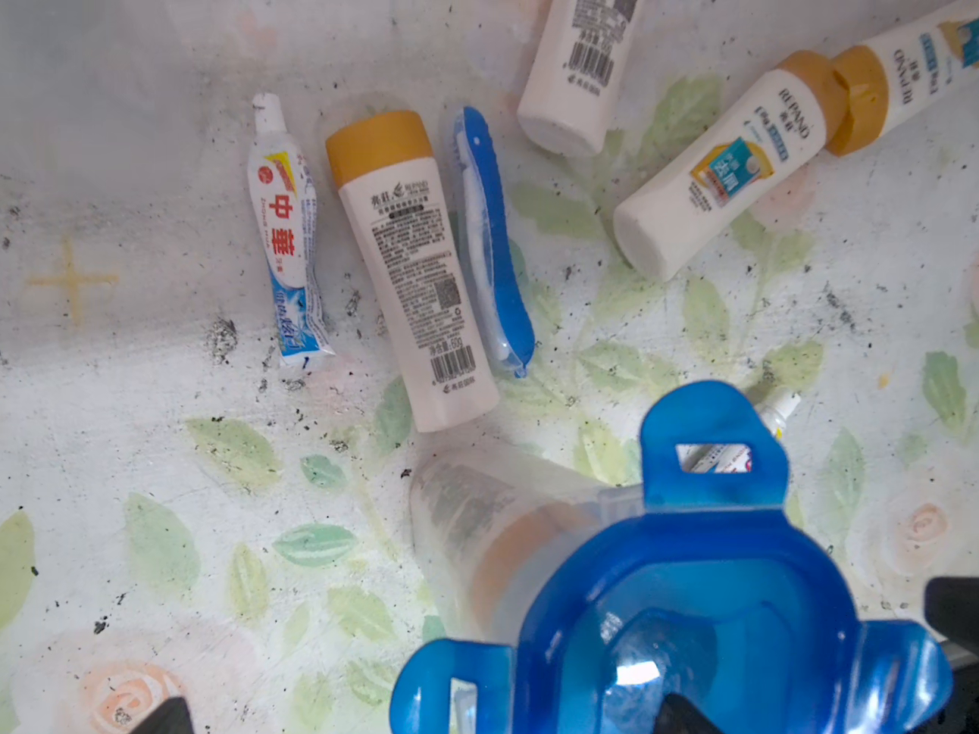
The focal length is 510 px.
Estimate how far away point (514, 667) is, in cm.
10.0
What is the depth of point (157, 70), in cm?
19.8
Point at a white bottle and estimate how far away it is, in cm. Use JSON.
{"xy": [382, 162], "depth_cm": 19.8}
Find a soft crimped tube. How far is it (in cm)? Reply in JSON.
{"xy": [281, 187], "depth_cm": 20.4}
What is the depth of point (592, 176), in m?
0.240
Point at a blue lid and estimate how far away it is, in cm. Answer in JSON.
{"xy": [700, 604], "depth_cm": 10.4}
